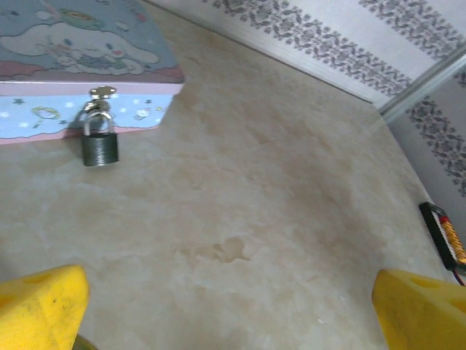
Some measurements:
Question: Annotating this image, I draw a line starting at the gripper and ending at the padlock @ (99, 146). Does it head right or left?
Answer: left

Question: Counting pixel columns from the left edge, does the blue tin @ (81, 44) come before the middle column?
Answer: yes

